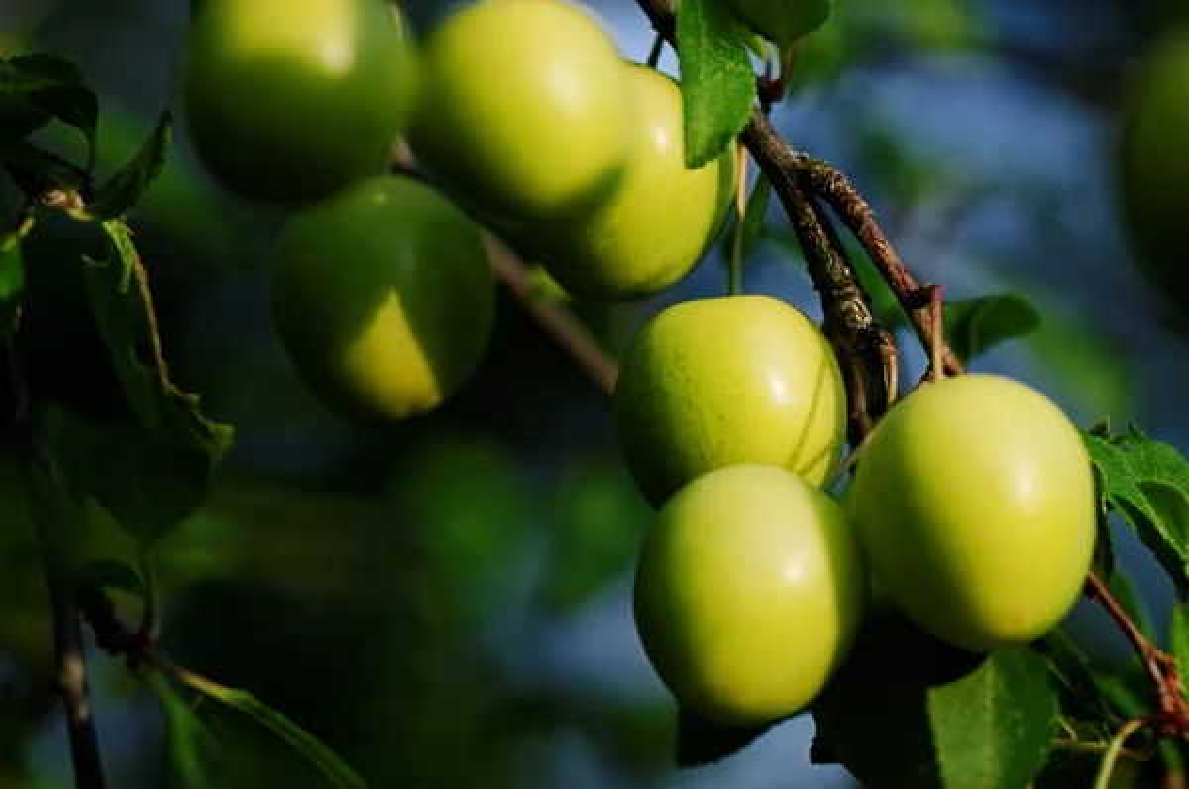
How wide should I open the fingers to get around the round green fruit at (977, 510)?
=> 29 millimetres.
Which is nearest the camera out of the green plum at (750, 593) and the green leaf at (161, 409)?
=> The green plum.
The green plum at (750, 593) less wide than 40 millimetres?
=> Yes.
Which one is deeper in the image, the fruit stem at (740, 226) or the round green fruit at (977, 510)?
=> The fruit stem.
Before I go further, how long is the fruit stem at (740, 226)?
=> 19 millimetres.
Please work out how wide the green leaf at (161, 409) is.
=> 24 millimetres.
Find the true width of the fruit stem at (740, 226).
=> 1 millimetre.
